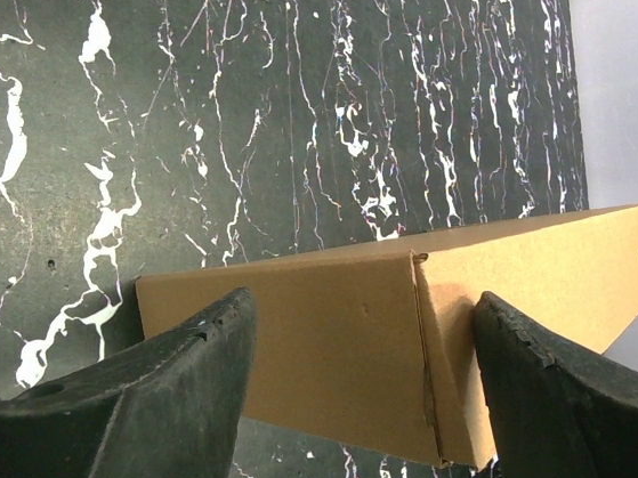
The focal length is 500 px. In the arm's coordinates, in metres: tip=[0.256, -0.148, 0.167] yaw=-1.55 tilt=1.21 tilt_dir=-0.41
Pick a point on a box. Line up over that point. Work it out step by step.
Box: pixel (363, 372)
Where the gripper would land: (362, 298)
Error right in the picture: about 0.002 m
Error up in the picture: about -0.022 m
Picture right, in the arm's axes = (cos(yaw), sin(yaw)) = (cos(-1.55), sin(-1.55)) = (0.021, -1.000)
Picture up, in the arm's axes = (-sin(yaw), cos(yaw)) = (1.000, 0.021)
Move = error right * picture right + error up * picture up = 0.002 * (0.021, -1.000) + (-0.022) * (1.000, 0.021) = (-0.022, -0.002) m
New position = tip + move = (0.256, -0.148) + (-0.022, -0.002) = (0.234, -0.150) m
Length of the move = sqrt((-0.022)^2 + (-0.002)^2) = 0.022 m
Lined up already (within 0.02 m)? 0.022 >= 0.02, so no
